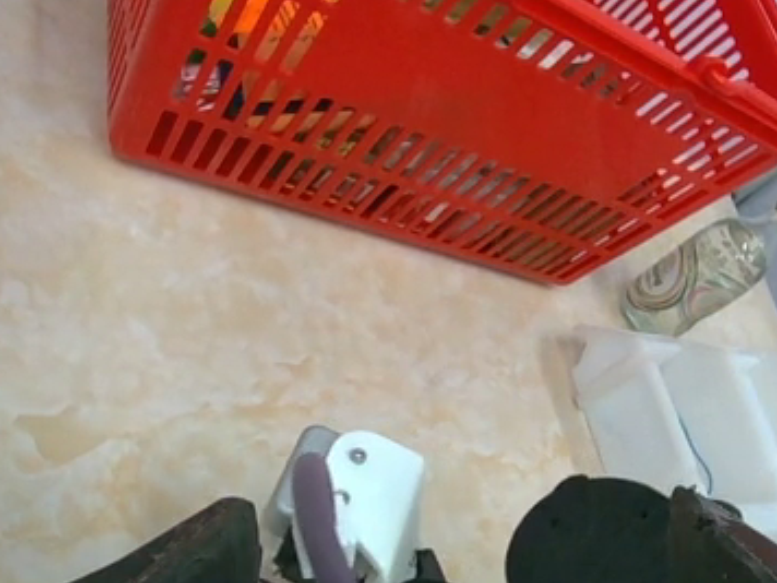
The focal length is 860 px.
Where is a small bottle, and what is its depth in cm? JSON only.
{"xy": [727, 256], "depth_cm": 69.3}
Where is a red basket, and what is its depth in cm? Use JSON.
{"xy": [367, 66], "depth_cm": 45.3}
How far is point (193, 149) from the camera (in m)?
0.49
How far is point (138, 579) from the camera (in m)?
0.10
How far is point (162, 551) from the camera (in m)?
0.11
